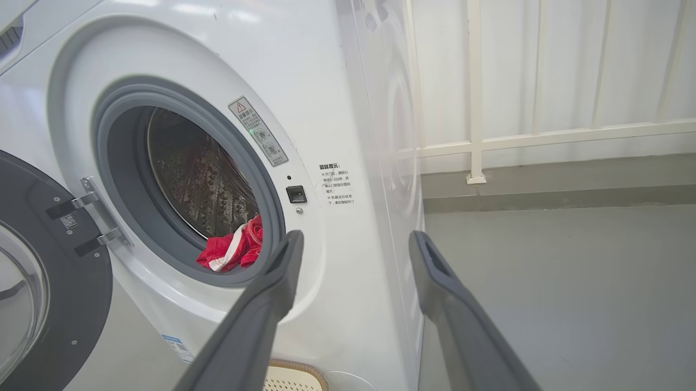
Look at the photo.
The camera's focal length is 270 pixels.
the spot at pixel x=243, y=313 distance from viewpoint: 6.7 centimeters
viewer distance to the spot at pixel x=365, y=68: 25.2 centimeters
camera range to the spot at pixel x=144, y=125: 41.4 centimeters
